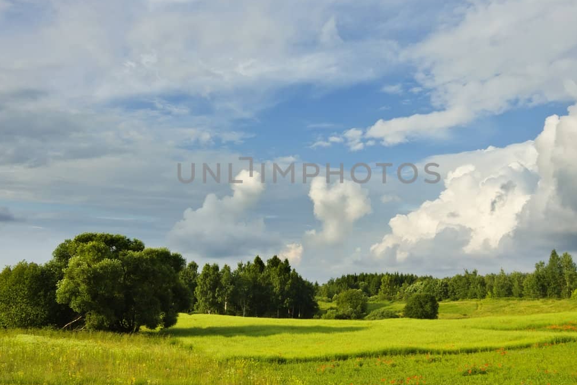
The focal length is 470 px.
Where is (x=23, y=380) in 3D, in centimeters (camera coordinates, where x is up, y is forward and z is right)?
(-577, 1510, -810)

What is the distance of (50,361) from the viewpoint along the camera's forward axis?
64.0 feet

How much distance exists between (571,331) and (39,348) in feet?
141

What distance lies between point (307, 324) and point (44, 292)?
2763 centimetres

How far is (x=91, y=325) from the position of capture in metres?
41.0

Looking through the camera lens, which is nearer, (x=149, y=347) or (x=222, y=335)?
(x=149, y=347)

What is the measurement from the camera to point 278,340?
39027 millimetres

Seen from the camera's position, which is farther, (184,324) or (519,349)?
(184,324)

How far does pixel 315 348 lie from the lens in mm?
31900

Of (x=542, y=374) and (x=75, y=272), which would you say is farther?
(x=75, y=272)

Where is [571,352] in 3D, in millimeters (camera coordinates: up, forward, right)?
(-10007, 29227, 17666)

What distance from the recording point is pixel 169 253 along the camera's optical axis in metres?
49.8

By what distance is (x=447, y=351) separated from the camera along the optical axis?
3154 centimetres

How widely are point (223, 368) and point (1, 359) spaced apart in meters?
8.99

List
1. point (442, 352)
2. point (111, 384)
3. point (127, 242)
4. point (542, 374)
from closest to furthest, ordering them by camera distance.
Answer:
point (111, 384) → point (542, 374) → point (442, 352) → point (127, 242)

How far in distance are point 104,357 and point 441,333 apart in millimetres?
30405

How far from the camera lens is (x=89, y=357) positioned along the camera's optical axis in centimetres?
2202

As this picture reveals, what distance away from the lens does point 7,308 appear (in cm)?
4306

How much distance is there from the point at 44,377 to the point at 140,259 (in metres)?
28.7

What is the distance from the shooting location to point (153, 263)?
4501 cm

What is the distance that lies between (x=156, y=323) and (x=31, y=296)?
11128 mm

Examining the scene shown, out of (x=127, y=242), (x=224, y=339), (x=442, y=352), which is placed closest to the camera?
(x=442, y=352)

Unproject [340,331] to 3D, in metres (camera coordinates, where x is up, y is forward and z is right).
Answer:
(-13.73, 47.07, 5.17)
